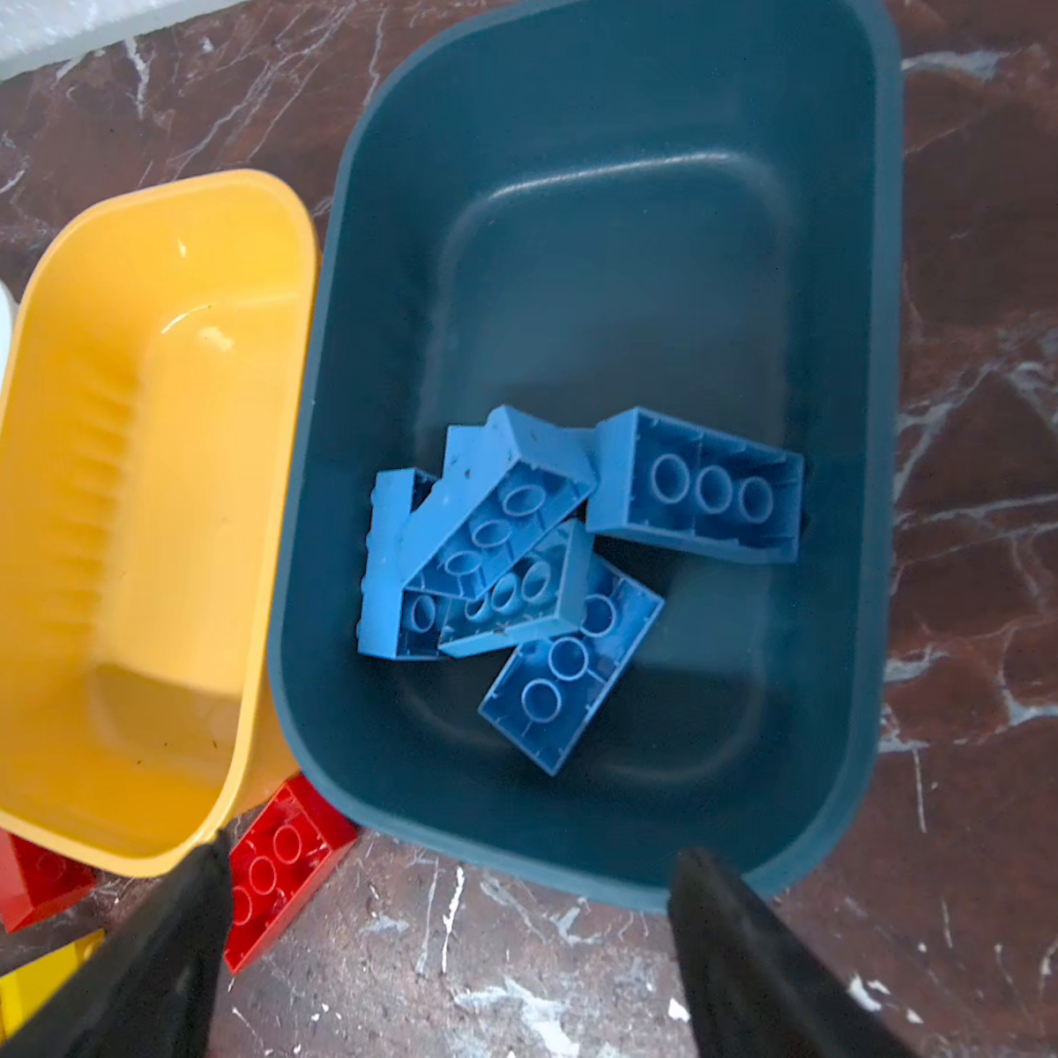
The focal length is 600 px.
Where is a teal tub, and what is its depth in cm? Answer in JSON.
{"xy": [625, 137], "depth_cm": 22.5}
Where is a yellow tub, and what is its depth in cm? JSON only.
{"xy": [167, 274], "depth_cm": 29.1}
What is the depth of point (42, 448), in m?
0.281
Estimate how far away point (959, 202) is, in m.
0.195
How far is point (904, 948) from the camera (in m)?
0.172
